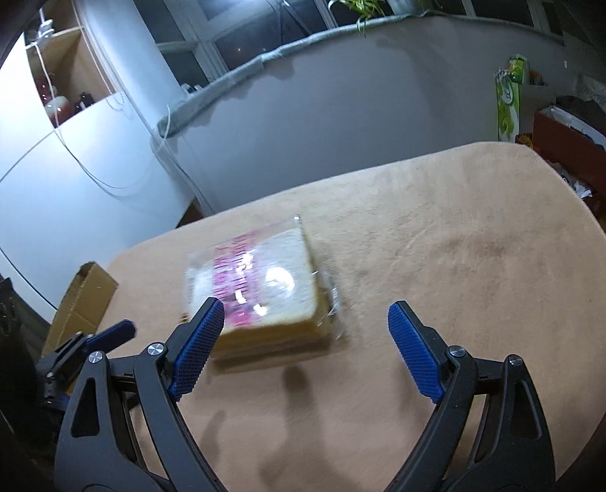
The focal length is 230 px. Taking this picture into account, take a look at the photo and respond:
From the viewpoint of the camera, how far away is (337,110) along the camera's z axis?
557 millimetres

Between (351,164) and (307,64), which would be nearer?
(307,64)

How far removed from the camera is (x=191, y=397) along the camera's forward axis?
0.451 ft

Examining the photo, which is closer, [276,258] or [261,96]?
[276,258]

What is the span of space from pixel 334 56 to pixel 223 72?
99.0 cm

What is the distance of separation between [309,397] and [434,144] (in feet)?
2.35

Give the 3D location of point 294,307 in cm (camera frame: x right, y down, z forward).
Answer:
(-0.5, 4.0, 13.2)

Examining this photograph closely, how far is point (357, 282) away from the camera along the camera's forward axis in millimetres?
161

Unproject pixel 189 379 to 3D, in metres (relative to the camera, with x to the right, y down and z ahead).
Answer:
(-0.042, 0.052, 0.068)

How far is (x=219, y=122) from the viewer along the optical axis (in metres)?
0.61

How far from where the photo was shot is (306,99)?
546 mm

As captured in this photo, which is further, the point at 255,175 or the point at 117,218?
the point at 255,175

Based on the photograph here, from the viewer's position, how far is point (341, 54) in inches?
17.57

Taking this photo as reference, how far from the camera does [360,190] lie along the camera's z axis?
0.23m

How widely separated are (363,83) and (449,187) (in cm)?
47.4

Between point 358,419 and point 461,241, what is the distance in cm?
13.7

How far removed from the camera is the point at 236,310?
142mm
